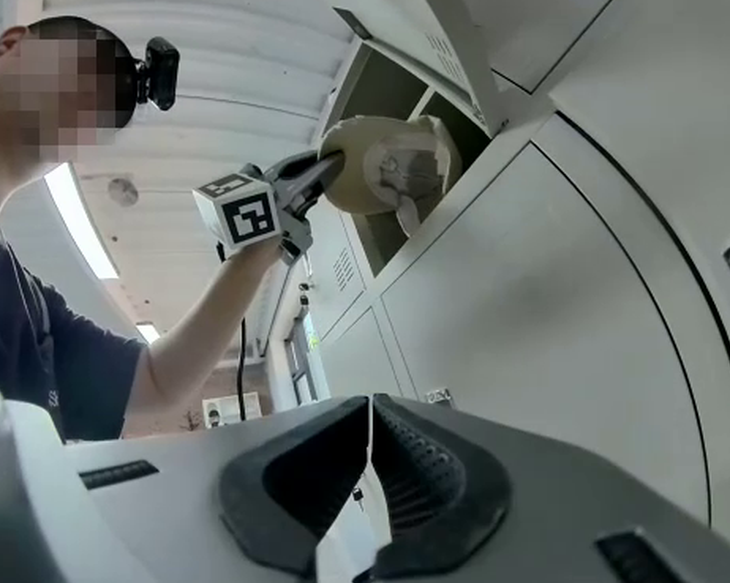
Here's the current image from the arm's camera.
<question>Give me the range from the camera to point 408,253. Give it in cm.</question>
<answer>29.2 centimeters</answer>
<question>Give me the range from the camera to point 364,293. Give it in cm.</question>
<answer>38.9 centimeters</answer>
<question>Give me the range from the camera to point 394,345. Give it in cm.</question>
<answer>32.5 centimeters</answer>
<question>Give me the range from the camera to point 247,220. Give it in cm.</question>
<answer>24.5 centimeters</answer>
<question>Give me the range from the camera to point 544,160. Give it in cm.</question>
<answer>14.5 centimeters</answer>
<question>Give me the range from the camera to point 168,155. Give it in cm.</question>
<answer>119.0 centimeters</answer>
